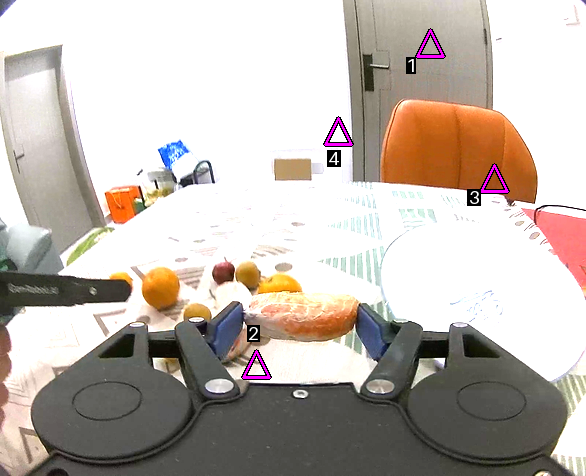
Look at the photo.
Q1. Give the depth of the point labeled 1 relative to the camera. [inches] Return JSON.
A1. {"result_in": 44.2}

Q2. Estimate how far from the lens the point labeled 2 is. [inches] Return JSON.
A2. {"result_in": 7.5}

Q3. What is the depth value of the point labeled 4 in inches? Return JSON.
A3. {"result_in": 61.9}

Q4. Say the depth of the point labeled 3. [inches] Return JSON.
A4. {"result_in": 23.8}

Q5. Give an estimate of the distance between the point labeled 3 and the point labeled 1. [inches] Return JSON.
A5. {"result_in": 43.6}

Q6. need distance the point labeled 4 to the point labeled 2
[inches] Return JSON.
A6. {"result_in": 62.9}

